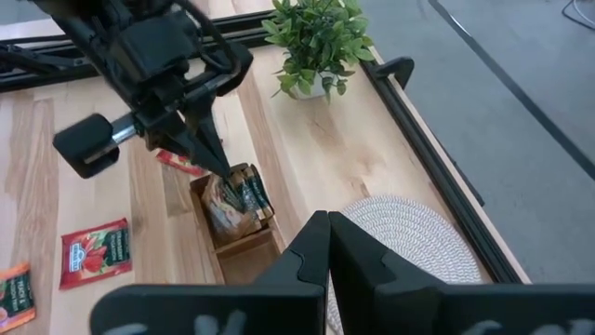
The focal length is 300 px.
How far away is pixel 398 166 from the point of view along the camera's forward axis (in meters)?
0.436

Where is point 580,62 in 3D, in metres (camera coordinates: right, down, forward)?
(1.762, -0.667, 1.865)

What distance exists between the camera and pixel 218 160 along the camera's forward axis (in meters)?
0.285

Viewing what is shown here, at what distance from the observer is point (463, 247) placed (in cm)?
37.1

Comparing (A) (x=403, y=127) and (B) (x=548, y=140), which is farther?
(B) (x=548, y=140)

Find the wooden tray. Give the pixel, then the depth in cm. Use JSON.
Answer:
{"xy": [244, 244], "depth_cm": 33.0}

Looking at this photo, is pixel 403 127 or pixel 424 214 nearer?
pixel 424 214

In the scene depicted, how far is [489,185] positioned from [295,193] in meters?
1.336

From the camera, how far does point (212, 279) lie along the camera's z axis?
34.6cm

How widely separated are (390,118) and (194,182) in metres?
0.313

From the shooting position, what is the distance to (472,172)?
142.7cm

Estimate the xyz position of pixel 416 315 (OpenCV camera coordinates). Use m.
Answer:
(0.017, 0.021, 0.043)

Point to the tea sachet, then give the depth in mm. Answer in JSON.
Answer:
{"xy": [244, 194], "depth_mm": 328}

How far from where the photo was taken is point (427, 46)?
188.7 centimetres

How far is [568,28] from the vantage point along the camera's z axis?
2038mm

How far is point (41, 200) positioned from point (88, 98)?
17.7 cm

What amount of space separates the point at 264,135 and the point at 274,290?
0.426 meters

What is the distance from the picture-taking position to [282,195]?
40.4 centimetres

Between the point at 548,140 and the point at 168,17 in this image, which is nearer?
the point at 168,17
